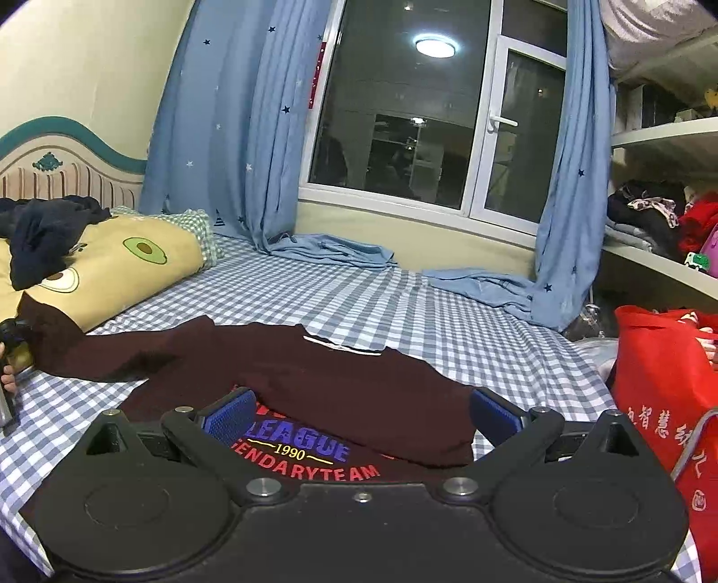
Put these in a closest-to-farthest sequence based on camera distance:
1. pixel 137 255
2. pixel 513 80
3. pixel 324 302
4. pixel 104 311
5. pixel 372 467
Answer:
pixel 372 467 → pixel 104 311 → pixel 137 255 → pixel 324 302 → pixel 513 80

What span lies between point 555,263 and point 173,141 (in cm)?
187.2

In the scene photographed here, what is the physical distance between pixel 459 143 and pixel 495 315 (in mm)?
866

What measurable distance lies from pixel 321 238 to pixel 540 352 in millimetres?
1037

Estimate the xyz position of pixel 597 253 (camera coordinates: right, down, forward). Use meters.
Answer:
(0.881, -0.208, 1.022)

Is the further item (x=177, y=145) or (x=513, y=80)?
(x=177, y=145)

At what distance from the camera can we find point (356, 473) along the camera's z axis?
0.39 metres

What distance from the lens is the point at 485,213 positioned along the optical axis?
143.5 cm

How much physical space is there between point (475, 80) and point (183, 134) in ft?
4.83

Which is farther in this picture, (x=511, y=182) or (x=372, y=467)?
(x=511, y=182)

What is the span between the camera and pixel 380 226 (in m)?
1.48

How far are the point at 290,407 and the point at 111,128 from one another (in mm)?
1588

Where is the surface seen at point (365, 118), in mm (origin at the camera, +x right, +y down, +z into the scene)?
(15, -928, 1446)

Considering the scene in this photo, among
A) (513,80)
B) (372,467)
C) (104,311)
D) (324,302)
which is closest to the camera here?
(372,467)

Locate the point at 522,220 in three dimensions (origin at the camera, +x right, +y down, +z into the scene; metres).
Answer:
(0.732, -0.405, 1.384)

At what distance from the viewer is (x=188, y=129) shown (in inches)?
53.40

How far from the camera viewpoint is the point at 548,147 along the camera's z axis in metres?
1.27

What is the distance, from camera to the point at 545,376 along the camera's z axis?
0.70 m

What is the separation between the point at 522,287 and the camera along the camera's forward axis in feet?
4.13

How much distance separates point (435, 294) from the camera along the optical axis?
121.9 cm

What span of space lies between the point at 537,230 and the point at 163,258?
1485 mm

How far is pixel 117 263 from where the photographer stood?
669 millimetres

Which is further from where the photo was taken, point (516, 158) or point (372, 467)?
point (516, 158)
